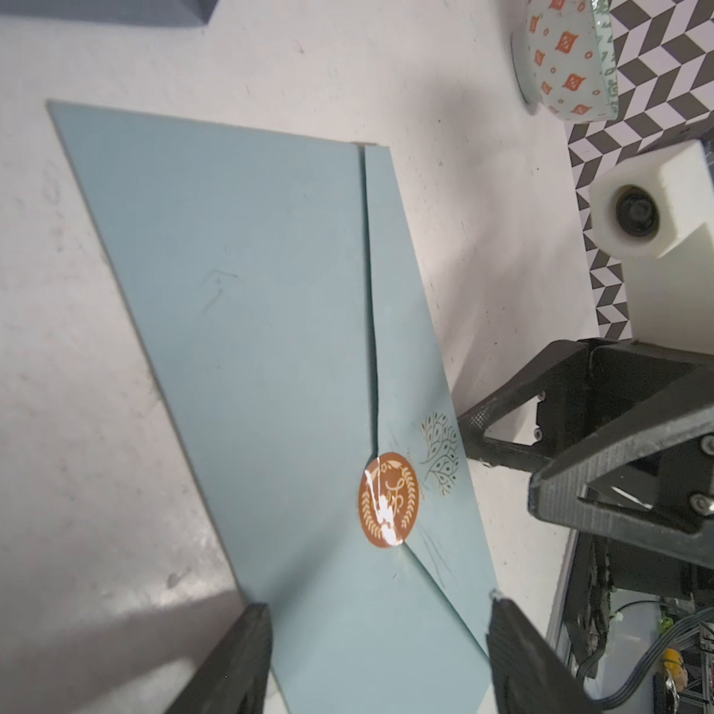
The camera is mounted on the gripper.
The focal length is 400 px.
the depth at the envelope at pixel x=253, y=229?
approx. 10.6 cm

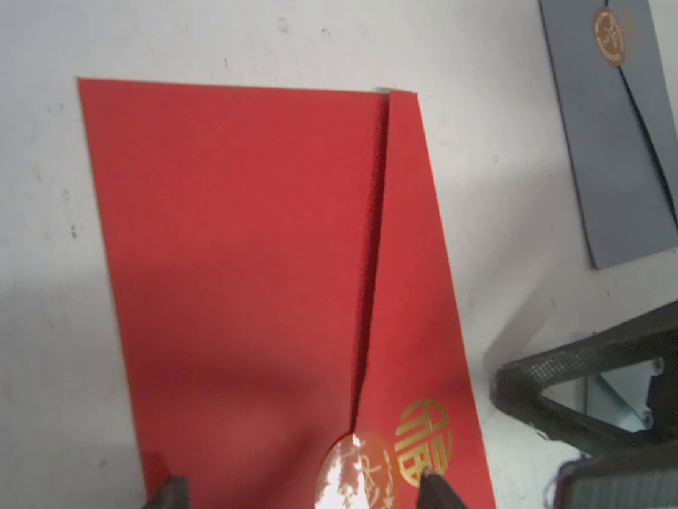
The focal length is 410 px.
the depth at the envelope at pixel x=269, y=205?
approx. 12.2 cm

